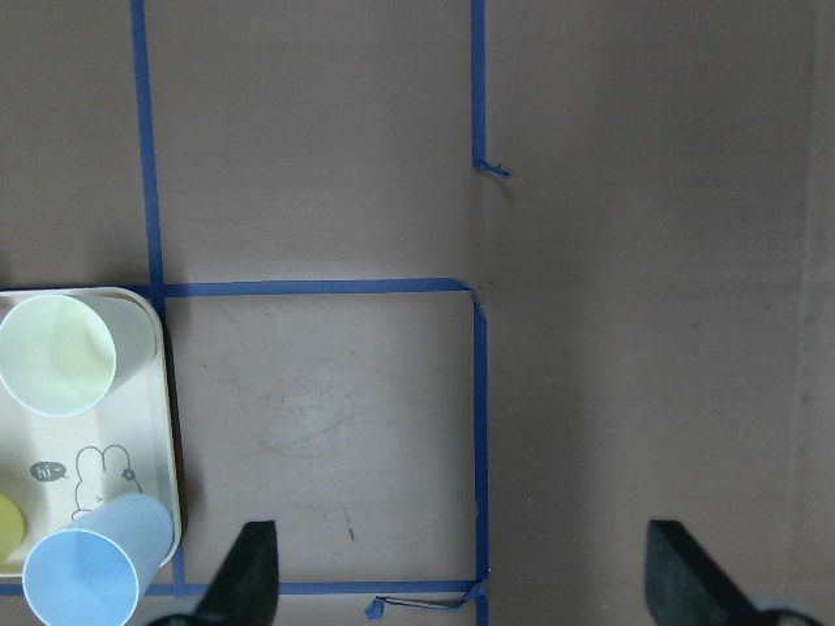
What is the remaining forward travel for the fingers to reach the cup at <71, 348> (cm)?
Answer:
Around 29.7 centimeters.
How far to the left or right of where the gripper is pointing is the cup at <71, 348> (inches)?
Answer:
10.9 inches left.
